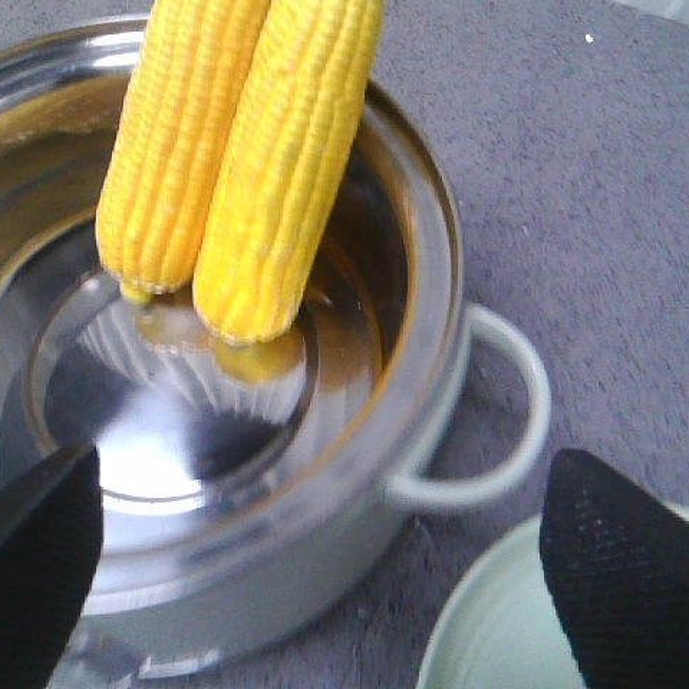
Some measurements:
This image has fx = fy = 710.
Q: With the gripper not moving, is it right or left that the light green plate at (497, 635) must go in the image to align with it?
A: Left.
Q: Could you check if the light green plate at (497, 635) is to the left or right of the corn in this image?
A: Right.
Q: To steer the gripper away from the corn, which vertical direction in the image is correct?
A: Down.
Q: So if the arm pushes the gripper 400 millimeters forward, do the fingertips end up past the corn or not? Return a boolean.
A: True
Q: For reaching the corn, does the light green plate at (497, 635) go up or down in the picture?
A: Up.
